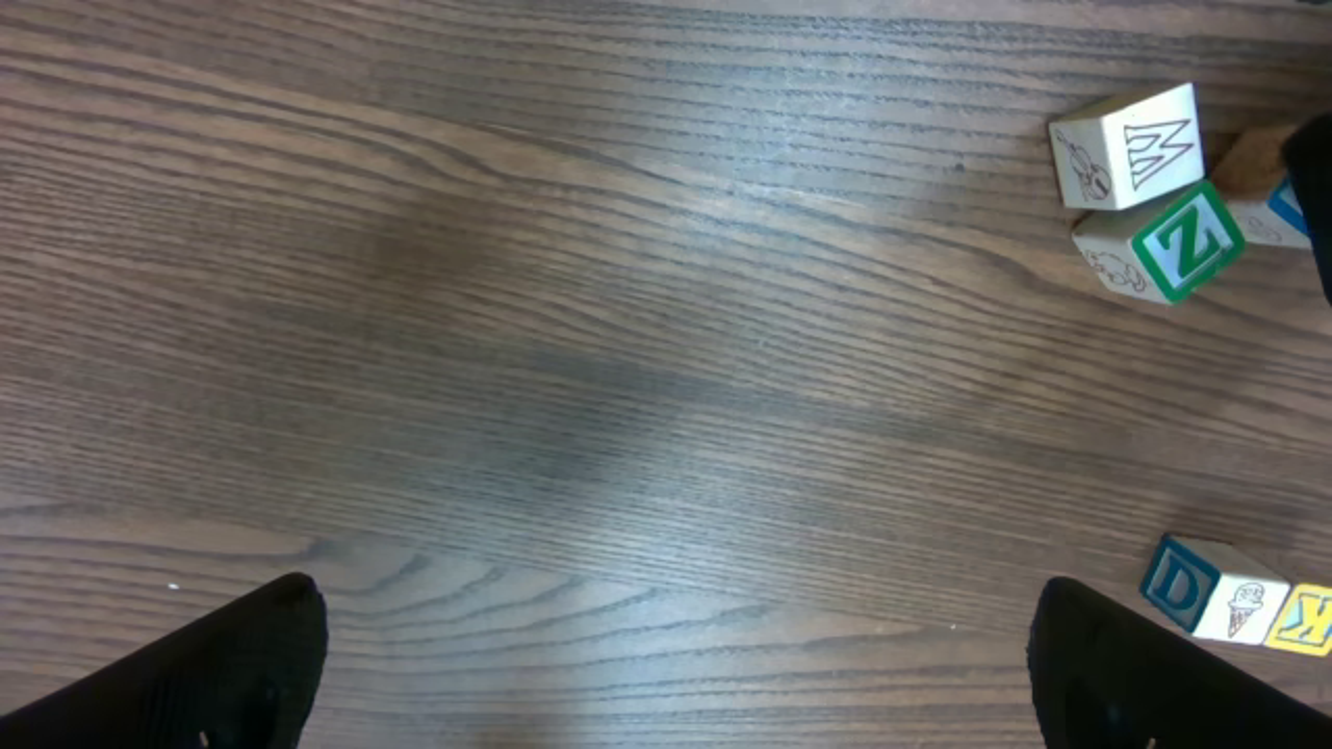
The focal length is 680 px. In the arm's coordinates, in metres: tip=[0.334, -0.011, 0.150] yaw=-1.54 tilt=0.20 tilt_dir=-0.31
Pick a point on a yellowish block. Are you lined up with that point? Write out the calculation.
Yellowish block: at (1301, 627)
Spot straight below the gripper: (636, 353)
Gap right in the image ≈ 0.261 m
Gap up in the image ≈ -0.105 m
Image right, in the arm's axes = (cos(yaw), sin(yaw)) = (cos(-1.54), sin(-1.54)) = (0.031, -1.000)
Image up, in the arm's axes = (-sin(yaw), cos(yaw)) = (1.000, 0.031)
Move = gap right × image right + gap up × image up = 0.261 × (0.031, -1.000) + (-0.105) × (1.000, 0.031) = (-0.097, -0.264) m
Goal = tip + move = (0.334, -0.011) + (-0.097, -0.264) = (0.237, -0.275) m
Distance to move = √((-0.097)² + (-0.264)²) = 0.281 m
Lined up (within 0.02 m)? 0.281 ≥ 0.02, so no
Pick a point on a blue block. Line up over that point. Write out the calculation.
Blue block: at (1181, 579)
Spot straight below the gripper: (636, 353)
Gap right in the image ≈ 0.220 m
Gap up in the image ≈ -0.092 m
Image right, in the arm's axes = (cos(yaw), sin(yaw)) = (cos(-1.54), sin(-1.54)) = (0.031, -1.000)
Image up, in the arm's axes = (-sin(yaw), cos(yaw)) = (1.000, 0.031)
Move = gap right × image right + gap up × image up = 0.220 × (0.031, -1.000) + (-0.092) × (1.000, 0.031) = (-0.085, -0.223) m
Goal = tip + move = (0.334, -0.011) + (-0.085, -0.223) = (0.249, -0.234) m
Distance to move = √((-0.085)² + (-0.223)²) = 0.239 m
Lined up to begin with (within 0.02 m)? 0.239 ≥ 0.02, so no
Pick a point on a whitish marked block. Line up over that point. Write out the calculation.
Whitish marked block: at (1126, 144)
Spot straight below the gripper: (636, 353)
Gap right in the image ≈ 0.150 m
Gap up in the image ≈ 0.073 m
Image right, in the arm's axes = (cos(yaw), sin(yaw)) = (cos(-1.54), sin(-1.54)) = (0.031, -1.000)
Image up, in the arm's axes = (-sin(yaw), cos(yaw)) = (1.000, 0.031)
Move = gap right × image right + gap up × image up = 0.150 × (0.031, -1.000) + 0.073 × (1.000, 0.031) = (0.078, -0.148) m
Goal = tip + move = (0.334, -0.011) + (0.078, -0.148) = (0.412, -0.159) m
Distance to move = √(0.078² + (-0.148)²) = 0.167 m
Lined up to begin with (within 0.02 m)? 0.167 ≥ 0.02, so no
